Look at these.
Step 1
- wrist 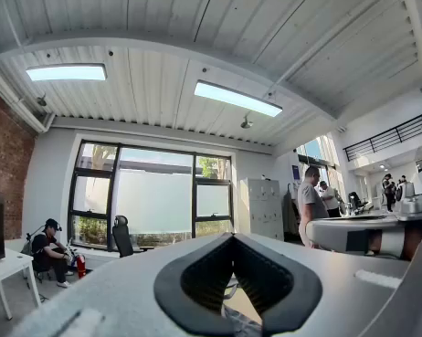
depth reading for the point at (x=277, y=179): 342 cm
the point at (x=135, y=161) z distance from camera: 281 cm
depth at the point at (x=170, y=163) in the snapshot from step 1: 304 cm
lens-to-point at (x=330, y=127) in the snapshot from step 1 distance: 193 cm
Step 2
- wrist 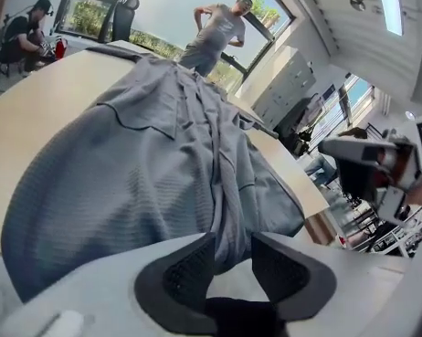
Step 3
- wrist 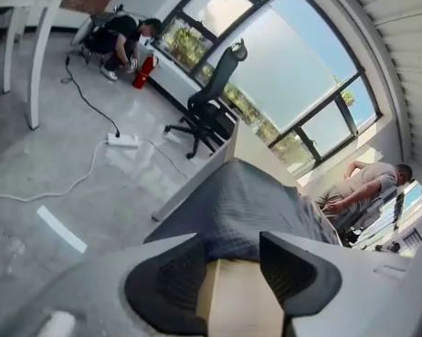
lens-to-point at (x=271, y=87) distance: 171 cm
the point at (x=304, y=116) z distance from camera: 173 cm
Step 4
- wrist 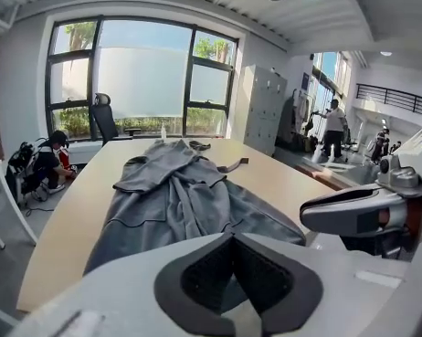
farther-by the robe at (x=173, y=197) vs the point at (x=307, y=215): 25 cm
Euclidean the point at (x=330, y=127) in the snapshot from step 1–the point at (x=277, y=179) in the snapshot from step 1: 188 cm
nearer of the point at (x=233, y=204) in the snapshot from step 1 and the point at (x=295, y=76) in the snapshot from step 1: the point at (x=295, y=76) in the snapshot from step 1
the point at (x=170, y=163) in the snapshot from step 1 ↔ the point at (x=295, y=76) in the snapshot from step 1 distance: 279 cm
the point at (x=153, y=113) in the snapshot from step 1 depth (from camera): 231 cm
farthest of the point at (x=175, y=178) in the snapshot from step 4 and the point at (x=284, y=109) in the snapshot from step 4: the point at (x=284, y=109) in the snapshot from step 4
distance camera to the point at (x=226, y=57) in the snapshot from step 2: 206 cm
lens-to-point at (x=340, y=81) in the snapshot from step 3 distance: 132 cm
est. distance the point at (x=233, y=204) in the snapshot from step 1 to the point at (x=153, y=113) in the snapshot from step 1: 250 cm
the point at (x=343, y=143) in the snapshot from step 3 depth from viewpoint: 172 cm
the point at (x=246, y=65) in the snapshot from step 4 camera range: 222 cm
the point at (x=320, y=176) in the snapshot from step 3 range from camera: 185 cm
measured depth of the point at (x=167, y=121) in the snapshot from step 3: 157 cm
